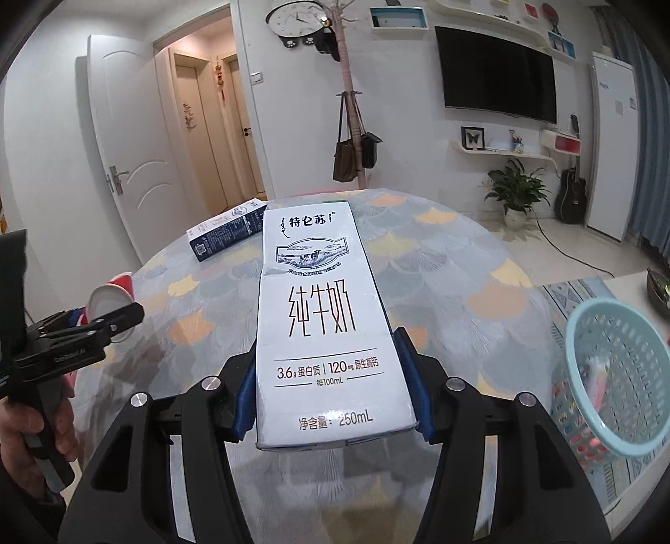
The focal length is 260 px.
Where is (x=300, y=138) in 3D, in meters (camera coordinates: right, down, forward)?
(-0.239, -0.927, 1.616)

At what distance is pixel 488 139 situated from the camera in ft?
4.92

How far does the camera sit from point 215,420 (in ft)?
0.20

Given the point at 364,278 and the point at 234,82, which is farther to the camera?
the point at 234,82

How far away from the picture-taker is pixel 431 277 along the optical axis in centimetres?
23.6

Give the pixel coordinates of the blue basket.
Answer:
(586, 359)

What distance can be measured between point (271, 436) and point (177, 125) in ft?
8.51

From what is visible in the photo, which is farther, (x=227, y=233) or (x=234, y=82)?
(x=234, y=82)

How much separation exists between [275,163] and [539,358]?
1.90 m

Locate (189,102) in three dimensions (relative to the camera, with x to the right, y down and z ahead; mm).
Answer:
(-1745, -2031, 2242)

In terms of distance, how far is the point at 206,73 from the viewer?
229.0 cm

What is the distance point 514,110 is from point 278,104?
1.73 m

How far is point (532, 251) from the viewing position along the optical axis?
4.668 ft

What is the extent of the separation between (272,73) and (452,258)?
182.0 centimetres

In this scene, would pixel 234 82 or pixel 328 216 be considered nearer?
pixel 328 216

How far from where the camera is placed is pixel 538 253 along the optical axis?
1.39 metres

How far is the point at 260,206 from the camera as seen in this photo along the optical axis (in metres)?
0.37

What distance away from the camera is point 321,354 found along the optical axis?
0.309ft

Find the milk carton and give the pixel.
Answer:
(322, 327)
